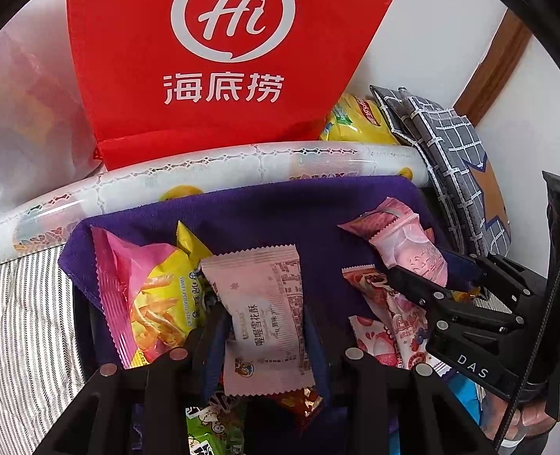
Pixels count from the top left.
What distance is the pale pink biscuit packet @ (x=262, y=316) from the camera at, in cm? 10.5 centimeters
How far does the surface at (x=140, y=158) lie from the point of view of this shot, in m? 0.184 meters
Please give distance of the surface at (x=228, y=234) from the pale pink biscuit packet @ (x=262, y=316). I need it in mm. 91 millimeters
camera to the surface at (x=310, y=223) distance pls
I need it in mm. 212 millimeters
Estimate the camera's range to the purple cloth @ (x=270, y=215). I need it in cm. 19.8 centimeters
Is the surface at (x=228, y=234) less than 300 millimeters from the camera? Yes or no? yes
